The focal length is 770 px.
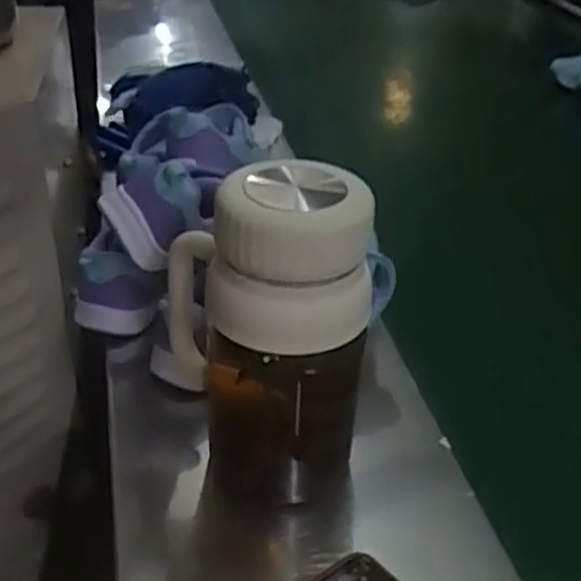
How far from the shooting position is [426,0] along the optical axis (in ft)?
5.939

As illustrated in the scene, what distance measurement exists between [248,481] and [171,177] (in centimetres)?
21.5

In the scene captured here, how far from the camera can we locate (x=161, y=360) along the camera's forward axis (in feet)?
1.901

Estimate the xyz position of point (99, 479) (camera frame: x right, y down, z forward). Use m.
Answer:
(-0.211, 0.209, 0.834)

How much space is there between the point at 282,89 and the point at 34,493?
886mm

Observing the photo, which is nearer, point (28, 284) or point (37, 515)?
point (28, 284)

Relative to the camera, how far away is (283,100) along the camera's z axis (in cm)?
141.8

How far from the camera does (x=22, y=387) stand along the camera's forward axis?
703mm

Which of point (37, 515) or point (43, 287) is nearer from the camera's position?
point (43, 287)

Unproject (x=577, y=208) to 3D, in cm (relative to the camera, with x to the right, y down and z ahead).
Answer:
(36.3, -10.3, 99.8)

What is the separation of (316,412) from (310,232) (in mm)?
133

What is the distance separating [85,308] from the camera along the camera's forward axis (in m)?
0.633

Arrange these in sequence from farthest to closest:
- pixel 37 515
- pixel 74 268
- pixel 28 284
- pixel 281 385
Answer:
pixel 74 268
pixel 37 515
pixel 28 284
pixel 281 385

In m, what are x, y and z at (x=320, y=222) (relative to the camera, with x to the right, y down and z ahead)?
(0.015, -0.035, 0.403)

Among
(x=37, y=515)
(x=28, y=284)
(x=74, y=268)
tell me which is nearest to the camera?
(x=28, y=284)

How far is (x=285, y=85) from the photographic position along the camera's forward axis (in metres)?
1.405

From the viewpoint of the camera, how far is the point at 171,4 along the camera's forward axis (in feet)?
7.471

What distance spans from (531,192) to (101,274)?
65.4 centimetres

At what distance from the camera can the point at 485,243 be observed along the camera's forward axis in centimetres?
102.0

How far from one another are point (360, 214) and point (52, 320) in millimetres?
393

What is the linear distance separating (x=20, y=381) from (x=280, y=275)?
385 mm

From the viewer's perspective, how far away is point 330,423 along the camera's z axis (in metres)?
0.497

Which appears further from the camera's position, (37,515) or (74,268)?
(74,268)
